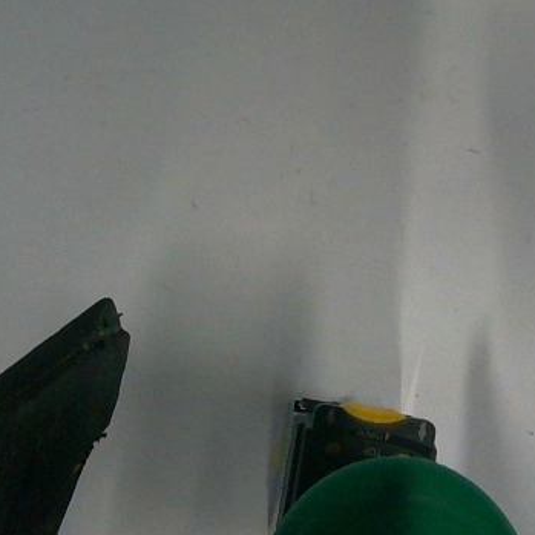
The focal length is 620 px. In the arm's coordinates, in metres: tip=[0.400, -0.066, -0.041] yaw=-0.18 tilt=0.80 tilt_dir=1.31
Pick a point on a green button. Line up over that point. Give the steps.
Green button: at (377, 489)
Where the gripper would land: (340, 331)
Offset right in the image ≈ -0.002 m
Offset up in the image ≈ -0.024 m
Image right, in the arm's axes = (cos(yaw), sin(yaw)) = (cos(-0.18), sin(-0.18)) = (0.984, -0.179)
Image up, in the arm's axes = (-sin(yaw), cos(yaw)) = (0.179, 0.984)
Move = offset right × image right + offset up × image up = -0.002 × (0.984, -0.179) + (-0.024) × (0.179, 0.984) = (-0.006, -0.023) m
New position = tip + move = (0.400, -0.066) + (-0.006, -0.023) = (0.394, -0.089) m
Length of the move = √((-0.006)² + (-0.023)²) = 0.024 m
Lined up to begin with (within 0.02 m)? 0.024 ≥ 0.02, so no
